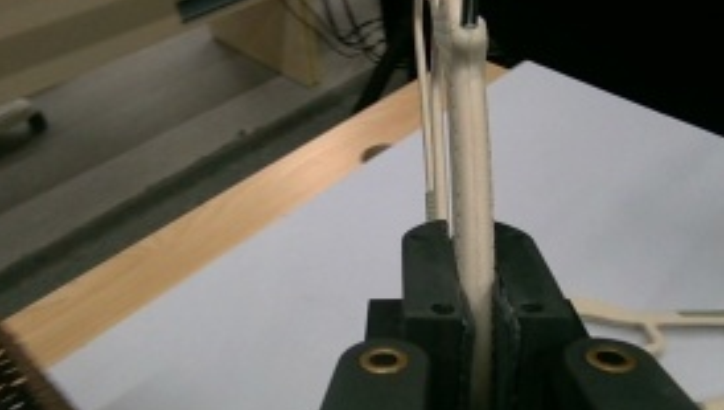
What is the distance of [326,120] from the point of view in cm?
177.4

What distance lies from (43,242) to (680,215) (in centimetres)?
142.7

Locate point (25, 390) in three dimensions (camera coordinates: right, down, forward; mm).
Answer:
(-209, 115, 363)

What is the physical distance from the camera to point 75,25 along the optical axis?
4.485 ft

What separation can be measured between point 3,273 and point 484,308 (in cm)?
155.7

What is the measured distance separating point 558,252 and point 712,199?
0.169 metres

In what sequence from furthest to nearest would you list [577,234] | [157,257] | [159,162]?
[159,162] → [157,257] → [577,234]

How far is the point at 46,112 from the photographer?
1.904 metres

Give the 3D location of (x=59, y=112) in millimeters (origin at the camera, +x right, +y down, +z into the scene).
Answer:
(-955, -291, 1898)

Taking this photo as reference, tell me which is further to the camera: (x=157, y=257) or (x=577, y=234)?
(x=157, y=257)

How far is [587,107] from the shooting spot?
65.1cm

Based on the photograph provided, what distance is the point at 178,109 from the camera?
186.0cm

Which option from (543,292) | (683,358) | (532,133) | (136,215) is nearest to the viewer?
(543,292)

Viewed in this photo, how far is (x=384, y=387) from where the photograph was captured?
0.220ft

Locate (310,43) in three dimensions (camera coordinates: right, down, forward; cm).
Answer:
(-15.7, -50.0, 183.0)

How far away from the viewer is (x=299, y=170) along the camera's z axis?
0.633m

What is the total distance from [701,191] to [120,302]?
0.545m

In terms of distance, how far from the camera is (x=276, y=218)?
57.8cm

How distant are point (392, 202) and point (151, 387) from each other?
263mm

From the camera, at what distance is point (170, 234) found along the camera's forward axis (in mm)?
573

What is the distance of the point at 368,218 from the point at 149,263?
0.208 metres

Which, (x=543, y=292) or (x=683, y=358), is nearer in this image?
(x=543, y=292)

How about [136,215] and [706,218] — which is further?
[136,215]
